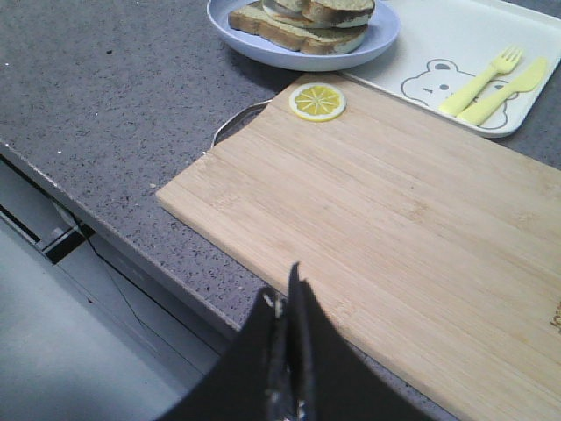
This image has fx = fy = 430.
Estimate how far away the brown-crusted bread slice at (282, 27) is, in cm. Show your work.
Real size ≈ 15.7 cm
Edges: (228, 15), (359, 44)
Apparent size = √((359 - 228)² + (44 - 15)²) = 134 px
Depth = focal length · real size / apparent size = 430 · 15.7 / 134 = 50.4 cm
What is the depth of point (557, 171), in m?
0.382
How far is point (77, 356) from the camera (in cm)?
112.8
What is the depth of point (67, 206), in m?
0.407
